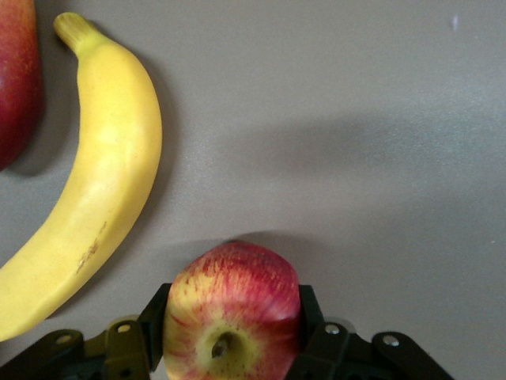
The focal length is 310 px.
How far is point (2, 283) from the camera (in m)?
0.157
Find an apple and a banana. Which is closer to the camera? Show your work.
Apple: at (232, 321), depth ≈ 12.0 cm
Banana: at (106, 191), depth ≈ 14.5 cm
Depths: 12.0 < 14.5
Answer: apple
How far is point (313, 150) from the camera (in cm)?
17.5
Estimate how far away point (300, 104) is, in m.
0.173
